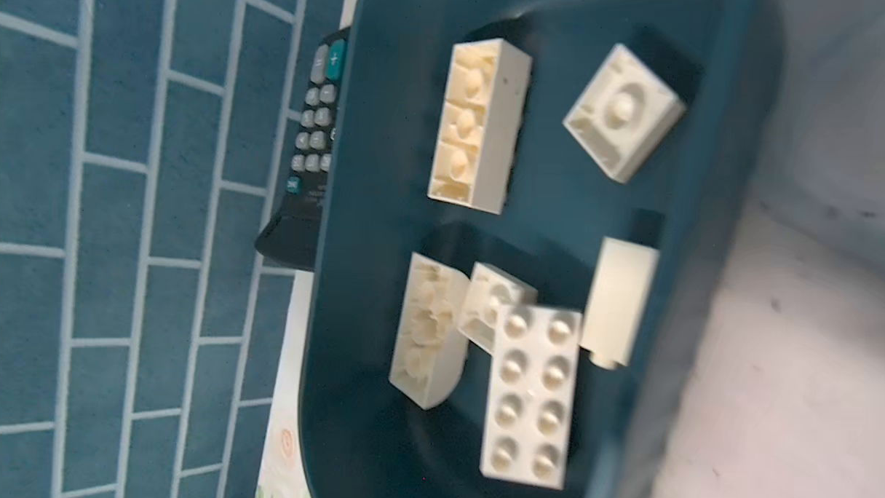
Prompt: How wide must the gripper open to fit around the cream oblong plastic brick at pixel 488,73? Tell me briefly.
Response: About 35 millimeters, judging by the image.

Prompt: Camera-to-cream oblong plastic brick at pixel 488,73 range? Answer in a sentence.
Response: The camera is 210 millimeters from the cream oblong plastic brick at pixel 488,73.

